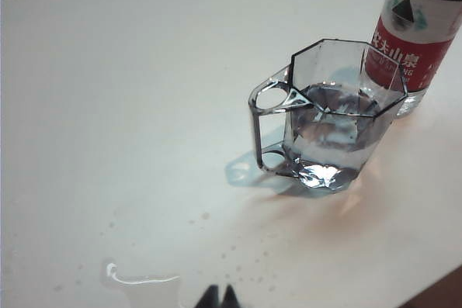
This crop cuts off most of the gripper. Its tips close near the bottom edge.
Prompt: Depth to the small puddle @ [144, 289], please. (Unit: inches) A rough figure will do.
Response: 10

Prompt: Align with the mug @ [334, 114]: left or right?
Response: right

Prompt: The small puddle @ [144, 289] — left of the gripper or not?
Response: yes

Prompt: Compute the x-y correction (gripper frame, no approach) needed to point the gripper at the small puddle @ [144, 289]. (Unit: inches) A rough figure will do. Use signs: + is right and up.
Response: (-3, -5)

